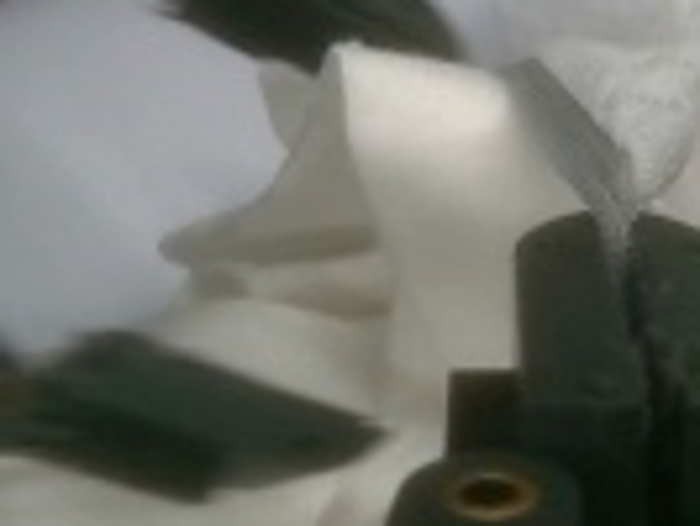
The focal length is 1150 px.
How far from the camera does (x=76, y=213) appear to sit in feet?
0.941

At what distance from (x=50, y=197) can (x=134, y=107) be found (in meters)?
0.031

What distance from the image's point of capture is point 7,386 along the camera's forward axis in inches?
5.71

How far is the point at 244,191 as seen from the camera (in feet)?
0.919

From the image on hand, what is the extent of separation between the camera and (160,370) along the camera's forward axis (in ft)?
0.503

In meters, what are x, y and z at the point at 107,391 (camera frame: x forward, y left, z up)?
(0.152, 0.030, -0.016)

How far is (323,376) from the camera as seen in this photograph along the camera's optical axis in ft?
0.754

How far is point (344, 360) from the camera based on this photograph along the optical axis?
0.230m

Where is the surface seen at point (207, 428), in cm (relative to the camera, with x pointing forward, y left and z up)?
(15.2, 1.8, -2.1)

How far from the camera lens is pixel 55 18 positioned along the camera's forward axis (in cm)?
31.7

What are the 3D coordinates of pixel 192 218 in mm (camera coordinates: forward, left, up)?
(279, 36, 11)

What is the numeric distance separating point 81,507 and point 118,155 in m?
0.093

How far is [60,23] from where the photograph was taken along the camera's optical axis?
0.315 metres

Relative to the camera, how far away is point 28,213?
29.0 cm
